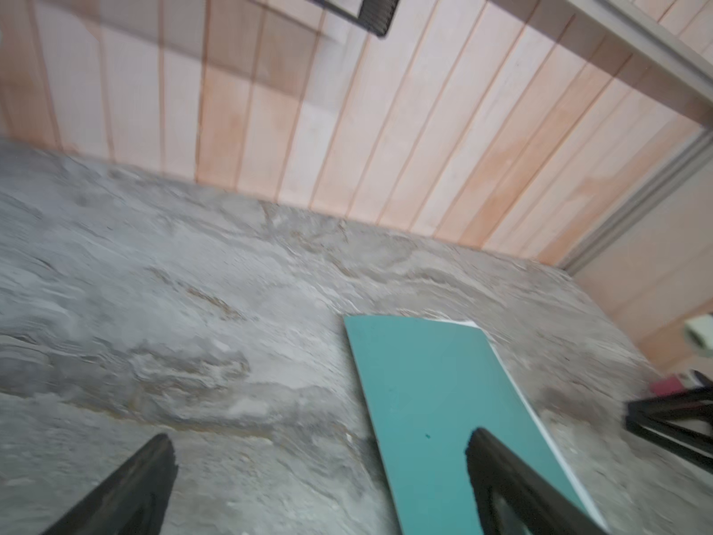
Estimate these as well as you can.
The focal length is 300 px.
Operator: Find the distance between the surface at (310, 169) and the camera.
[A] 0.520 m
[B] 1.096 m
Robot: A
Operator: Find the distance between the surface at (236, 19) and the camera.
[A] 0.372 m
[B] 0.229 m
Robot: A
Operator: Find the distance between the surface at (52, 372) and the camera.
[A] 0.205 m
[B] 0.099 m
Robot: A
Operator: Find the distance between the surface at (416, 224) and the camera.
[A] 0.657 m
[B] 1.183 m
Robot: A
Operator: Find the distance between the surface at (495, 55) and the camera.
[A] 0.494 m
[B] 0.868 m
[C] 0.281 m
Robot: A
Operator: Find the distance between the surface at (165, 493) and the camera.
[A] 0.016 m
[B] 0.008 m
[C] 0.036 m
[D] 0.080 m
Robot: D
